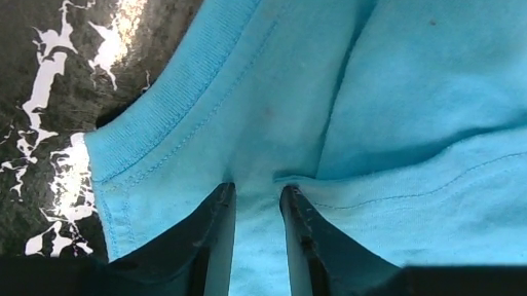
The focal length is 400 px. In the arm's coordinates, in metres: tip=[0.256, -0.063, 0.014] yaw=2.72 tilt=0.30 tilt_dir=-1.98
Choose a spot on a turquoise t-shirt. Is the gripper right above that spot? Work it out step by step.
Turquoise t-shirt: at (382, 54)
Spot straight below the gripper: (259, 197)
Error right in the picture ≈ 0.036 m
Error up in the picture ≈ 0.058 m
Picture right, in the arm's axes = (cos(yaw), sin(yaw)) = (cos(2.72), sin(2.72)) = (-0.912, 0.409)
Picture up, in the arm's axes = (-sin(yaw), cos(yaw)) = (-0.409, -0.912)
Move = error right * picture right + error up * picture up = 0.036 * (-0.912, 0.409) + 0.058 * (-0.409, -0.912) = (-0.057, -0.038) m
Goal = tip + move = (0.256, -0.063) + (-0.057, -0.038) = (0.199, -0.101) m
Length of the move = sqrt((-0.057)^2 + (-0.038)^2) = 0.069 m
Lined up (within 0.02 m)? 0.069 >= 0.02, so no
